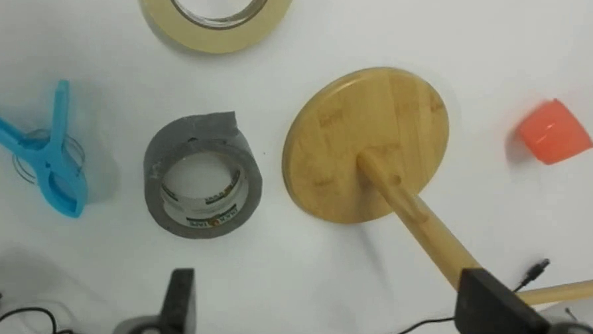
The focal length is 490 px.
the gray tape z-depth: 0.459 metres
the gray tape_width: 0.097 metres
